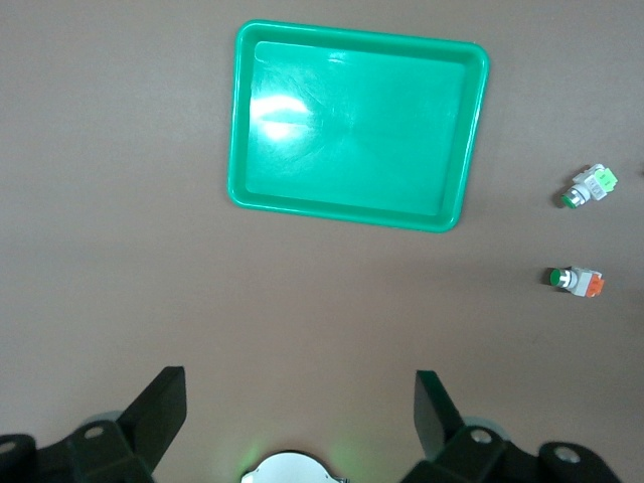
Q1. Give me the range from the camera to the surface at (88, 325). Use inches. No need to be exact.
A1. 26 in

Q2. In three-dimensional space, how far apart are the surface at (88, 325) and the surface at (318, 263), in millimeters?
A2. 414 mm

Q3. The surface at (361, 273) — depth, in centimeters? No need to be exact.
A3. 61 cm

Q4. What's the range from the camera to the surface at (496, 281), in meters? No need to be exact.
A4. 0.60 m

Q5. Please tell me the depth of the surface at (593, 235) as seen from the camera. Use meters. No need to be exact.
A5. 0.57 m

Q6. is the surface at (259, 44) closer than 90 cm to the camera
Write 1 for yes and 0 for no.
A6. 1

